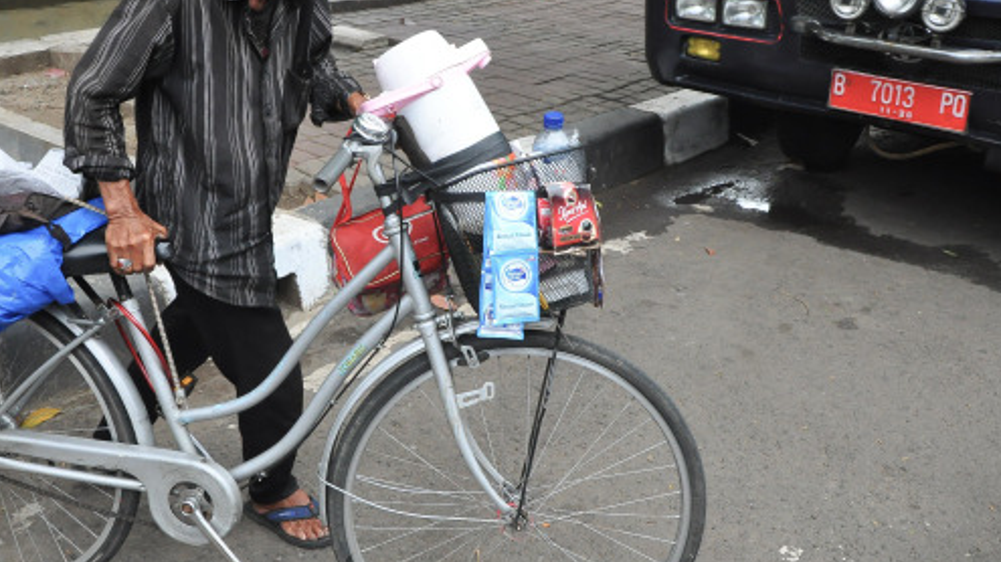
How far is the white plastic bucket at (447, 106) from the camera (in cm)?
208.4
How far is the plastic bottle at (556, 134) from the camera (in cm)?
206.8
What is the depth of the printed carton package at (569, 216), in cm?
192.7
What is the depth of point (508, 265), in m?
1.922
